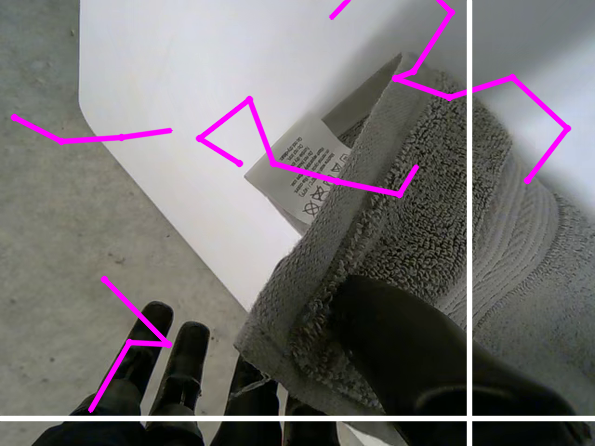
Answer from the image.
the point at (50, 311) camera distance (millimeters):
531
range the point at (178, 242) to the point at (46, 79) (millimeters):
351
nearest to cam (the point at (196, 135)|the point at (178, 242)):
point at (196, 135)
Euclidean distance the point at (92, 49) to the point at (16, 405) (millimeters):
482
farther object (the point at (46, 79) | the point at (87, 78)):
point at (46, 79)
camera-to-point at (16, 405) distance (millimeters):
486
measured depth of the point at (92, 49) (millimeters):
468
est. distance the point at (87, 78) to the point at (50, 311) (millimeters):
343
